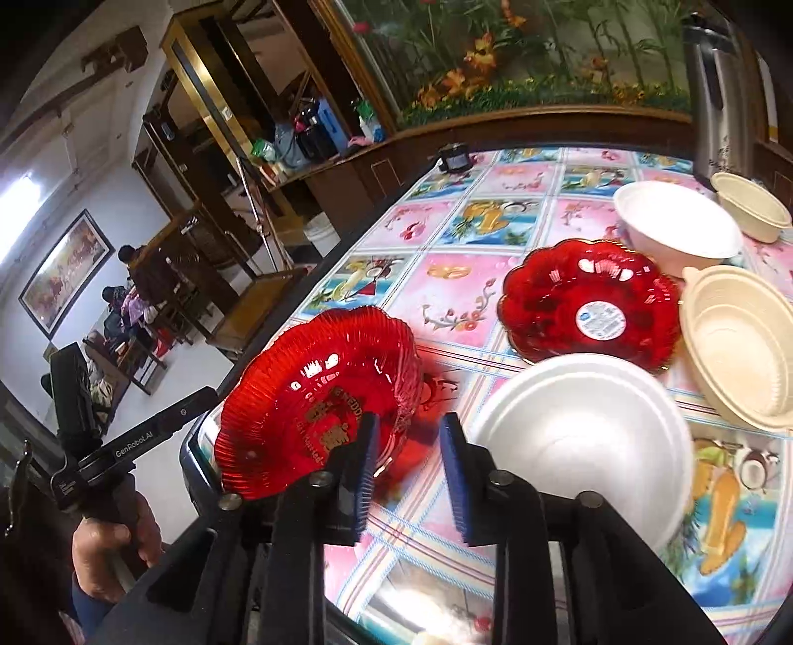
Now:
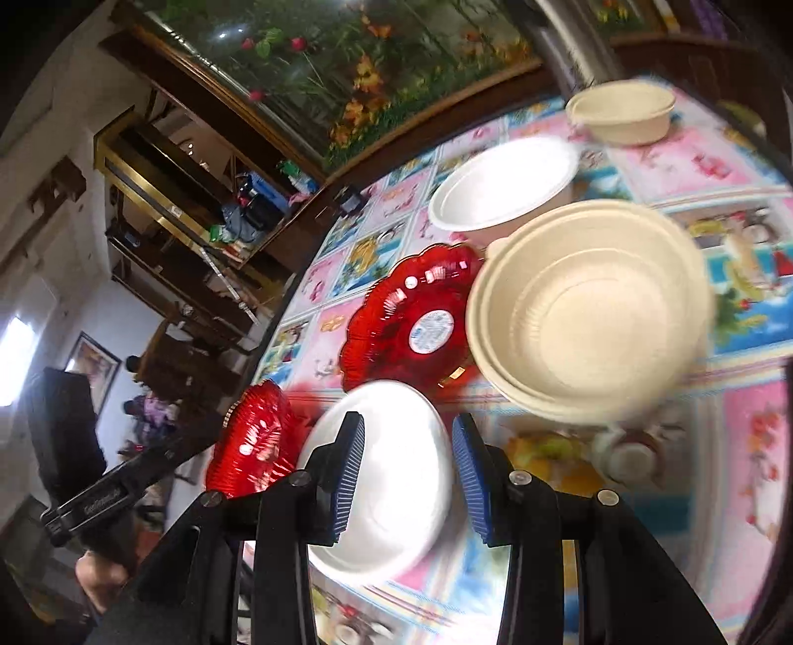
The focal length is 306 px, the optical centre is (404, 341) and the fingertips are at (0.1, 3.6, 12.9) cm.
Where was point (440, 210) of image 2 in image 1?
[625, 211]
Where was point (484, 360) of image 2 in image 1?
[703, 371]
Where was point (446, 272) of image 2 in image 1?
[622, 271]
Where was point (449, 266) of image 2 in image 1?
[626, 267]
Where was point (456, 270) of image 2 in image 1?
[633, 274]
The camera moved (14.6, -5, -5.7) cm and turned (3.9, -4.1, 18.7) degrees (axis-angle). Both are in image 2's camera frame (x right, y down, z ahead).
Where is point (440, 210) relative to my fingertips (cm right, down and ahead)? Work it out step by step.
Same point in image 1: (625, 211)
Lens distortion: too large to triangulate
Depth by eye ≈ 26.9 cm
Right of the camera ≈ 3.4 cm
Down from the camera ≈ -12.5 cm
Offset = (right, down, depth) - fingertips = (3.4, -12.5, 26.9) - (0.1, 3.6, 12.9) = (3.3, -16.1, 14.0) cm
Between the fingers? no
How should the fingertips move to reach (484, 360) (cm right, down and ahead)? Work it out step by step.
Same point in image 1: (703, 371)
Lens distortion: too large to triangulate
Depth by eye ≈ 16.6 cm
Right of the camera ≈ 4.5 cm
Down from the camera ≈ 1.1 cm
Offset = (right, down, depth) - fingertips = (4.5, 1.1, 16.6) - (0.1, 3.6, 12.9) = (4.4, -2.5, 3.7) cm
Between the fingers? no
